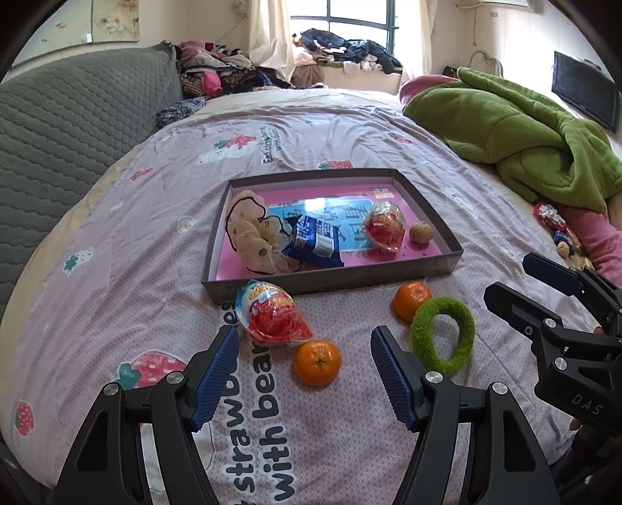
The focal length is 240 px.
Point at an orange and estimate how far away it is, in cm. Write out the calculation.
Pixel: (318, 361)
Edge pixels: (294, 354), (339, 372)
Span in pixels = sqrt((339 - 294)^2 + (372 - 354)^2) = 48 px
True span: about 3.8 cm
Depth = focal length * true span / span in pixels = 240 * 3.8 / 48 = 19.0 cm
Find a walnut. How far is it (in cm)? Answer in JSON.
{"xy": [420, 231], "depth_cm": 27.6}
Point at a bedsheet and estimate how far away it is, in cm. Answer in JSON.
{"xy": [116, 240], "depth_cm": 31.5}
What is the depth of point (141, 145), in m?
0.689
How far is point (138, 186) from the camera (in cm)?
43.2
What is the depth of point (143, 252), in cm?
28.8
